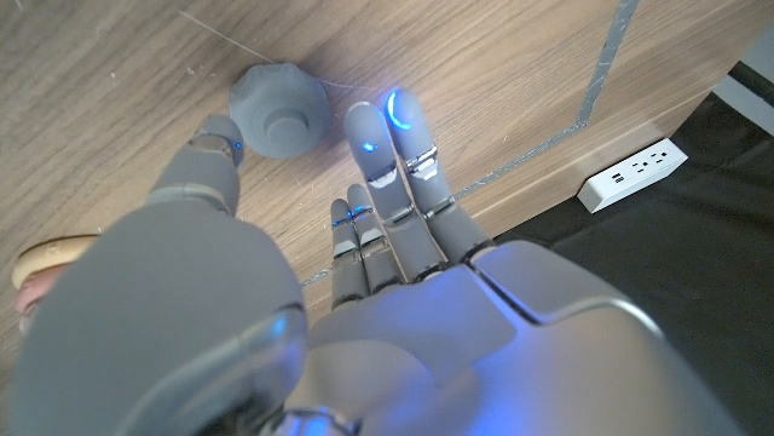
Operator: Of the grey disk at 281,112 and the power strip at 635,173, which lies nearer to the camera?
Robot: the grey disk
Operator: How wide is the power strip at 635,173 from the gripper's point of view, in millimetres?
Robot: 54mm
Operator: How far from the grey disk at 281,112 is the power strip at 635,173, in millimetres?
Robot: 583mm
